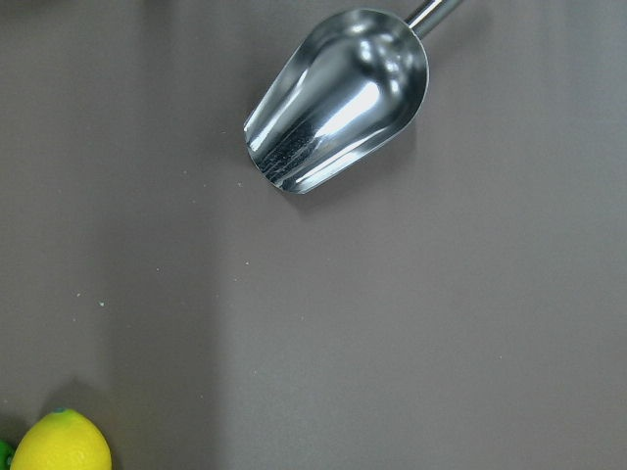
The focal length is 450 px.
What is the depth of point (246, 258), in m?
0.36
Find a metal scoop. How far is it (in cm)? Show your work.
Position in the image: (351, 87)
Edges: (304, 43), (408, 124)
Span in pixels = √((408 - 304)² + (124 - 43)²) = 132 px
Physical span ≈ 9.5 cm
Depth = focal length × physical span / span in pixels = 450 × 9.5 / 132 = 32.4 cm
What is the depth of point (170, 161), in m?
0.36
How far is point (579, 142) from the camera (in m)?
0.37
